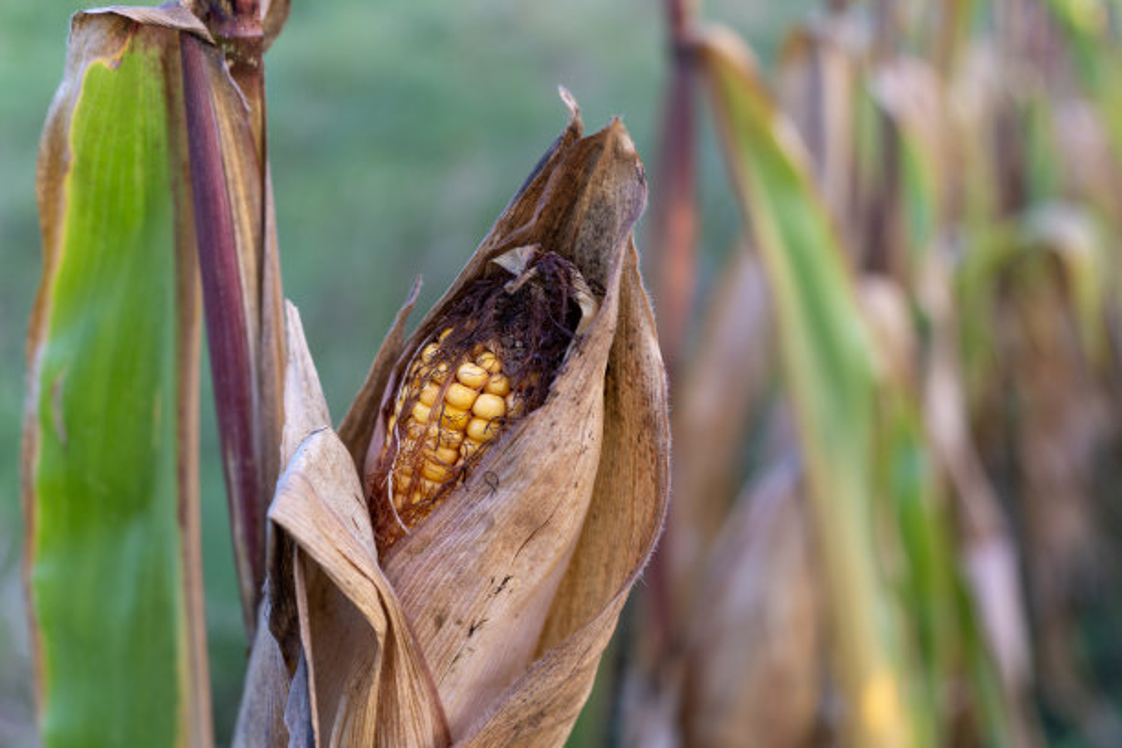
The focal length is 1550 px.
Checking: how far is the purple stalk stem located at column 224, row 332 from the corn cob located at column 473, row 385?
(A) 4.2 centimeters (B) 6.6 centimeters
B
